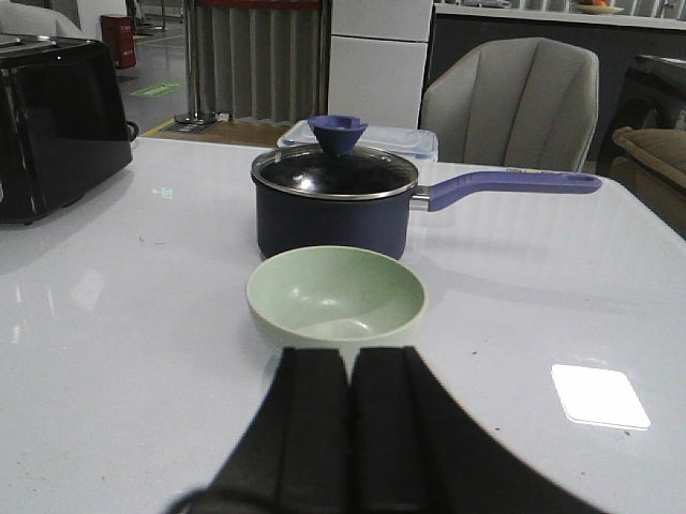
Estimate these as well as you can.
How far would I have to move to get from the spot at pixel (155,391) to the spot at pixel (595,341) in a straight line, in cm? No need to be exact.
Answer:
I'd say 36cm.
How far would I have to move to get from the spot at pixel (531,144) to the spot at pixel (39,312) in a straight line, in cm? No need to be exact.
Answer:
I'd say 136cm.
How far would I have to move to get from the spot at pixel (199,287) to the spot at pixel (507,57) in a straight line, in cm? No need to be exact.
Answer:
I'd say 131cm.
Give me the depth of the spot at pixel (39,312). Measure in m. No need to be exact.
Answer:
Depth: 0.45m.
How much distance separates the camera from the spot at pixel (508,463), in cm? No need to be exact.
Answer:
8cm from the camera.
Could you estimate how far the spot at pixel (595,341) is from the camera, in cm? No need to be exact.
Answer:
45cm.
